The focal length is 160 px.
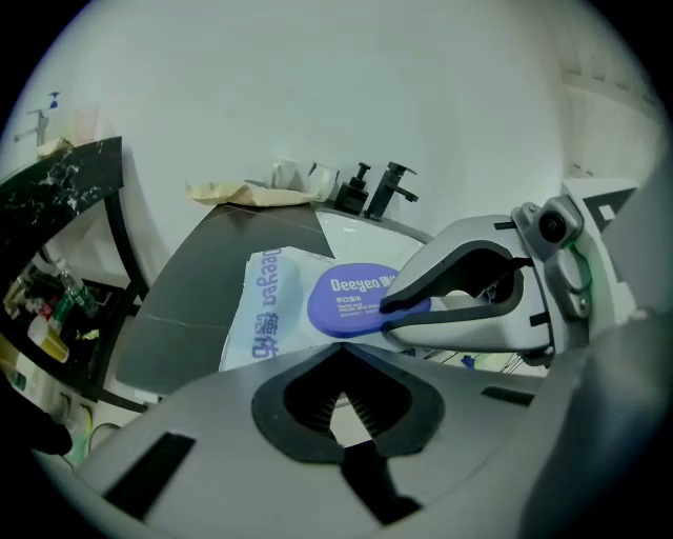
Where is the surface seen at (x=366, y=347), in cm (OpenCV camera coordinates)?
(1.8, 5.4, 9.9)

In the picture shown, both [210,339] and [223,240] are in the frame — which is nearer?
[210,339]

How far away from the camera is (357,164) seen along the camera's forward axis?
1.393 feet

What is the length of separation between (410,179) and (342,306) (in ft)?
1.89

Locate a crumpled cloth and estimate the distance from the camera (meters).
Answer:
(247, 192), 0.217 meters

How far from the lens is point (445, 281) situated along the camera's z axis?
0.322ft

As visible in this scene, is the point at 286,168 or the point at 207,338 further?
the point at 286,168

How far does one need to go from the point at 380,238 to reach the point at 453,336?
413 millimetres

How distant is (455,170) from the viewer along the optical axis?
0.50 metres

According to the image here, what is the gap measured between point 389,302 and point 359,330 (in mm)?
28

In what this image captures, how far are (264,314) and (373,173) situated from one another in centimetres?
51.6

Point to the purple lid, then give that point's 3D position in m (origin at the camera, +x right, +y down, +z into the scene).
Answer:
[346,299], at (0.006, 0.024, 0.119)

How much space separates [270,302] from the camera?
100mm

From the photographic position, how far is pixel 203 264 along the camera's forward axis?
12.3cm

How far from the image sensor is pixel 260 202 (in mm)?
245

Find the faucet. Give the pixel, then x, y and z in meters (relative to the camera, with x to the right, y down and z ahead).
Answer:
(391, 190), at (0.158, -0.234, 0.435)

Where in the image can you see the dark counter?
(189,306)

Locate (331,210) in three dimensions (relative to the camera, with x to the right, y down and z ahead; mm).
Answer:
(-20, -157, 412)

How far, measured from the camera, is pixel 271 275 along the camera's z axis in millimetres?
114

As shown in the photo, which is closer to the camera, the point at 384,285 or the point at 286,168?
the point at 384,285

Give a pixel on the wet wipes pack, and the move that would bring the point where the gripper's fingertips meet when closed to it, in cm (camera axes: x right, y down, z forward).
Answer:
(263, 306), offset (-5.7, -2.8, -1.3)

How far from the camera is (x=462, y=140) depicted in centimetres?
42.0
